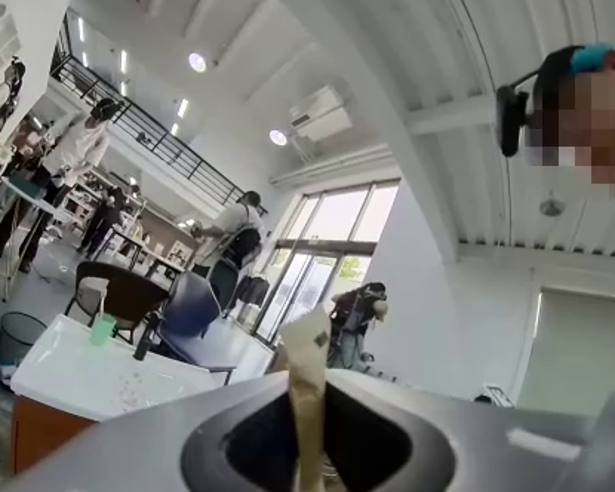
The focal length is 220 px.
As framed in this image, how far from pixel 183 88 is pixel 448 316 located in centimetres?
739.3

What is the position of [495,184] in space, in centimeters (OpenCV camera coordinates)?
(171.9, -59.7, 168.8)

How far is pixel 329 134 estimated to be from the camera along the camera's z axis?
16.473 feet

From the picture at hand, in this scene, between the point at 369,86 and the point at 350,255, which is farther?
the point at 350,255

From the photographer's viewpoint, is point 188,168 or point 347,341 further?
point 188,168

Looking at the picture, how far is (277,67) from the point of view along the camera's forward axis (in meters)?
4.597

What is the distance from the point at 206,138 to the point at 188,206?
192.6 centimetres

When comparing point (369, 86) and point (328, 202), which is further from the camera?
point (328, 202)

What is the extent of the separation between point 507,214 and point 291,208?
5095 millimetres

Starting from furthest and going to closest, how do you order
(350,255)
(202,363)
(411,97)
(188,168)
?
(188,168) → (350,255) → (411,97) → (202,363)

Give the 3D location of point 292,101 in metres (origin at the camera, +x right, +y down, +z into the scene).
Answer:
(-0.360, -3.591, 5.093)

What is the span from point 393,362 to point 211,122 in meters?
6.793

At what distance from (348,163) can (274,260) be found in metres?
2.979

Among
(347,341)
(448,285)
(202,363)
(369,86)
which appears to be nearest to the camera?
(202,363)

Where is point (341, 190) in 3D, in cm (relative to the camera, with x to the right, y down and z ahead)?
(86.1, -141.7, 560.4)

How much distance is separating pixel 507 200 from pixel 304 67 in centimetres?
464.5

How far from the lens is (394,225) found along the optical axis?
11.931 feet

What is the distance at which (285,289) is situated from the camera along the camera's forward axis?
498.5 cm

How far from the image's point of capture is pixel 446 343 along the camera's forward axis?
7.217 ft

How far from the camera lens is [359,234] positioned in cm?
443.4

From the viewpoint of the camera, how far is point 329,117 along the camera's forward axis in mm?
4597

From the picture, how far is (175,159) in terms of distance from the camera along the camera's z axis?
5.229 metres

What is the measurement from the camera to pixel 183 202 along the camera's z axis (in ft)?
18.373
